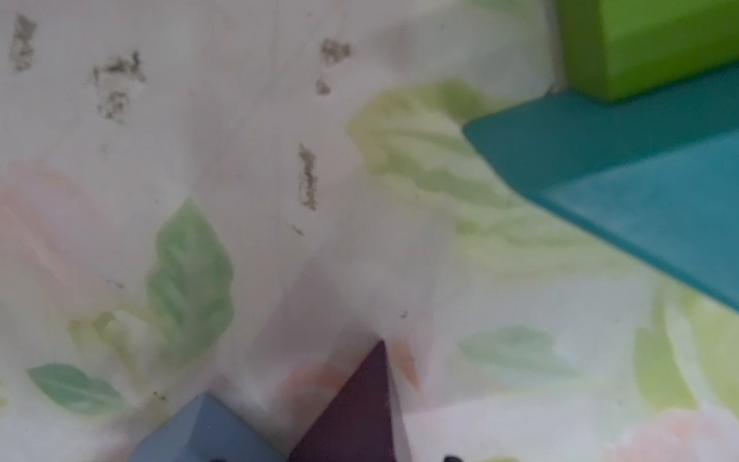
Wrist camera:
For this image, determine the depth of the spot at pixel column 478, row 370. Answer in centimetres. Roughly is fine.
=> 10
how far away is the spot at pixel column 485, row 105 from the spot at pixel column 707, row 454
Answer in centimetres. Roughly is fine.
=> 10
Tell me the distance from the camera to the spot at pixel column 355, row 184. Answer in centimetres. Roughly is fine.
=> 9
